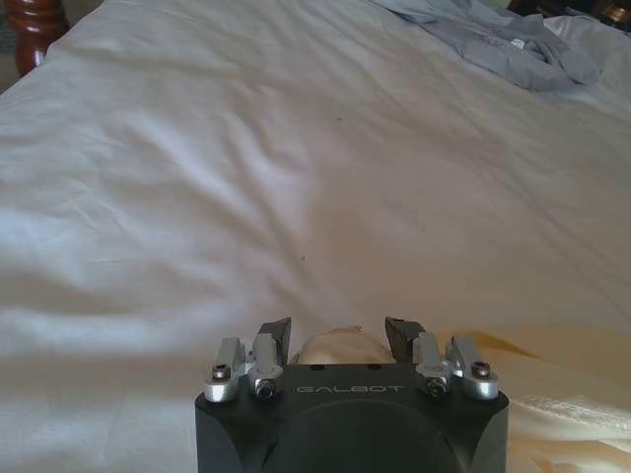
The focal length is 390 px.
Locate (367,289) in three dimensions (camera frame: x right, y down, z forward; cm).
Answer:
(3.5, 3.3, 27.0)

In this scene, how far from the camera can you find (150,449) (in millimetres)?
157

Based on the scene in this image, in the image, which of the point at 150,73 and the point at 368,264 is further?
the point at 150,73

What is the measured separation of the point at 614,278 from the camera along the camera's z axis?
367mm

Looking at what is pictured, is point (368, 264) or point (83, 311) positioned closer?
point (83, 311)

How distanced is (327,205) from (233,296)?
0.110 metres

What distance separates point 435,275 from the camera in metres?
0.289

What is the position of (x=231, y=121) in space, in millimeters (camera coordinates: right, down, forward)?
(-72, -101, 326)

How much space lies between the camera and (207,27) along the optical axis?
0.466 meters

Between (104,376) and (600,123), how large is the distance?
844mm

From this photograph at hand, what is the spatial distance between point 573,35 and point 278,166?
132.0 cm

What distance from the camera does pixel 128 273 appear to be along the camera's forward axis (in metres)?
0.214

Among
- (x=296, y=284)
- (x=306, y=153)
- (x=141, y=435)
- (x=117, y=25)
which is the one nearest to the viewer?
(x=141, y=435)

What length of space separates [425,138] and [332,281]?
0.225 meters

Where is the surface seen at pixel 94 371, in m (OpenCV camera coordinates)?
(-0.100, 0.058, 0.173)

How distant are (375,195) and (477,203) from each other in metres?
0.103

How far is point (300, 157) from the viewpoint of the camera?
32.4 cm

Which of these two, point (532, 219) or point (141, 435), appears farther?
point (532, 219)

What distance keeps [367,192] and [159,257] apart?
0.556 feet

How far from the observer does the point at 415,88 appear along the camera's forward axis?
1.719ft

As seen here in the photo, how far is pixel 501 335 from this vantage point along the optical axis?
259 mm

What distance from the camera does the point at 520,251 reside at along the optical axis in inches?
12.99

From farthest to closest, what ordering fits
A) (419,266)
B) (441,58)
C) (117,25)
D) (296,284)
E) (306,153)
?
(441,58) → (117,25) → (306,153) → (419,266) → (296,284)
